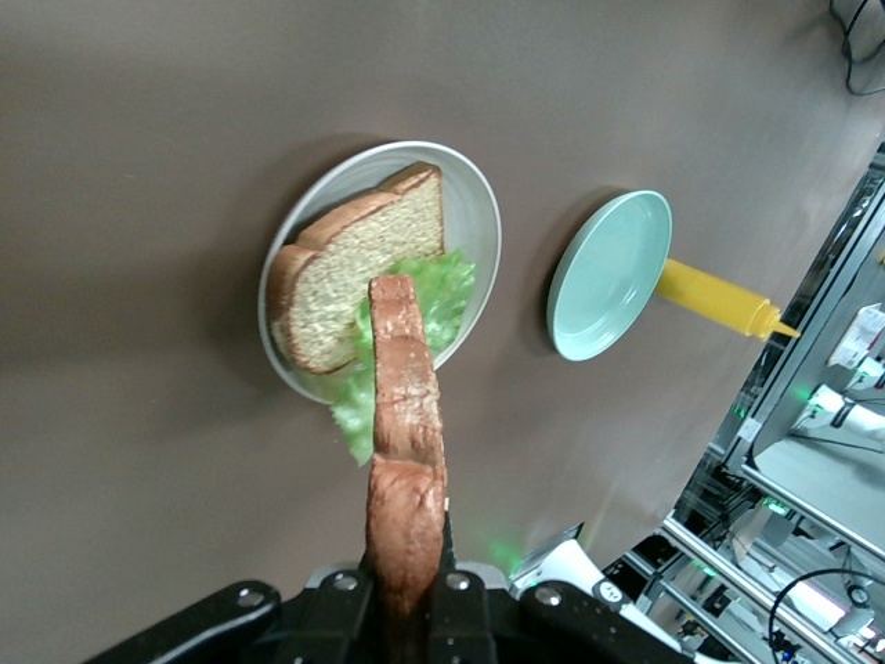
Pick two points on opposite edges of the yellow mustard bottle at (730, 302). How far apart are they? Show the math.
Real size ~ 4.6 cm
Edge pixels: (722, 324), (737, 287)
Size in the image = sqrt((737 - 722)**2 + (324 - 287)**2) = 40 px
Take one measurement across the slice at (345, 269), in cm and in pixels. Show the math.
Real size ~ 14.8 cm
Edge pixels: (281, 346), (433, 165)
Size in the image = sqrt((433 - 281)**2 + (346 - 165)**2) = 236 px
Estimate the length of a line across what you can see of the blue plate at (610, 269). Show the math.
Real size ~ 19.1 cm
Edge pixels: (557, 349), (660, 195)
Size in the image = sqrt((660 - 557)**2 + (349 - 195)**2) = 185 px
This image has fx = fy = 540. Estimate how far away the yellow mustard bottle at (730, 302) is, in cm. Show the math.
Depth = focal length * real size / size in the image = 540 * 4.6 / 40 = 62.1 cm
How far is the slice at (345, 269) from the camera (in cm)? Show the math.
Depth = focal length * real size / size in the image = 540 * 14.8 / 236 = 33.9 cm
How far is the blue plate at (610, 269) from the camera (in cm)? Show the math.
Depth = focal length * real size / size in the image = 540 * 19.1 / 185 = 55.8 cm
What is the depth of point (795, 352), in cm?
177.3
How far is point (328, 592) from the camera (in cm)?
11.3
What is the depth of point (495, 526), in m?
0.743
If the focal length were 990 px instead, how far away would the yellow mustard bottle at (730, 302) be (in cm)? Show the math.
Depth = focal length * real size / size in the image = 990 * 4.6 / 40 = 113.8 cm
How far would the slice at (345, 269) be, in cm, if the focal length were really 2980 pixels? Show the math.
Depth = focal length * real size / size in the image = 2980 * 14.8 / 236 = 186.9 cm
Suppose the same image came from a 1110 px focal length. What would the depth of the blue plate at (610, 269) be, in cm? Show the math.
Depth = focal length * real size / size in the image = 1110 * 19.1 / 185 = 114.6 cm
